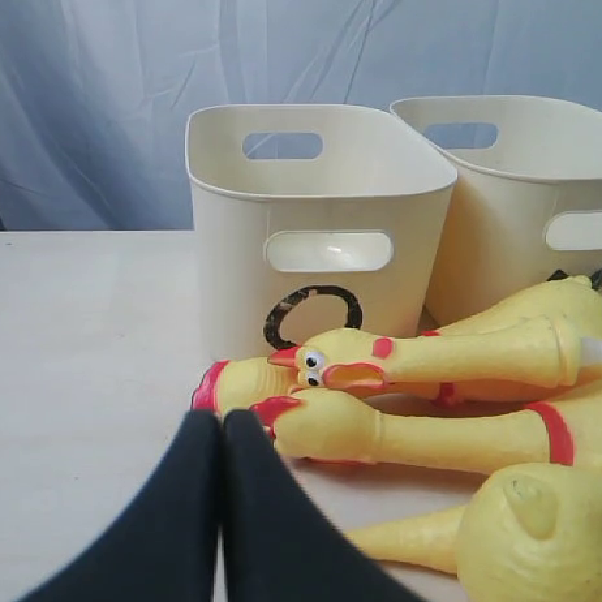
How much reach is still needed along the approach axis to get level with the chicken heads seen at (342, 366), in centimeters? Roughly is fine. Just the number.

22

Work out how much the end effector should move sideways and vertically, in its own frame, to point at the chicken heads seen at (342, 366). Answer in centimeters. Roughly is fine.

7 to the right and 10 down

